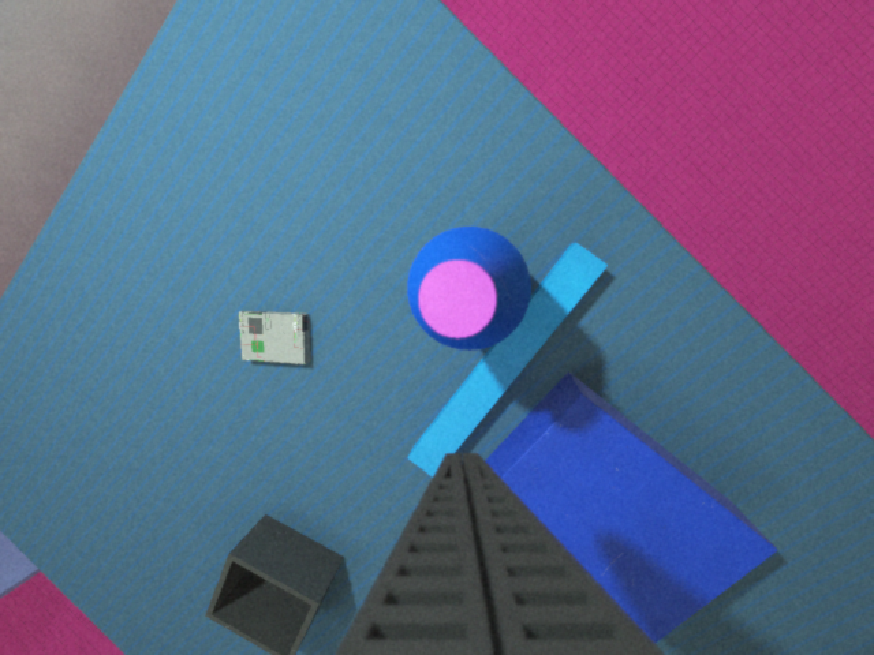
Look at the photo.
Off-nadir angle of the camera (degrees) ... 14°
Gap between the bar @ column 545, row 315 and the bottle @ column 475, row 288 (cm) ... 0.9cm
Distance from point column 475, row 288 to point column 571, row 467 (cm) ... 18.5cm
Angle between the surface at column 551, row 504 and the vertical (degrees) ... 90°
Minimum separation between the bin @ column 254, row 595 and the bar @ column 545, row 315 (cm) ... 14.3cm
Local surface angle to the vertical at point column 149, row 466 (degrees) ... 90°
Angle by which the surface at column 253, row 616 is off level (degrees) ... 90°
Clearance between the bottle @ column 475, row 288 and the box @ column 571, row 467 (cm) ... 7.3cm
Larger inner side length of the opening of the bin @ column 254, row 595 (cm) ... 8.1cm
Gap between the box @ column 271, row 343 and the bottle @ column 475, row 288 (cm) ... 12.3cm
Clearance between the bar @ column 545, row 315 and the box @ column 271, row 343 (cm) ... 12.2cm
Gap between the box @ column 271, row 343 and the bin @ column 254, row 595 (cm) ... 16.5cm
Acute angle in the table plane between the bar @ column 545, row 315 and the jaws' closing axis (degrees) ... 55°
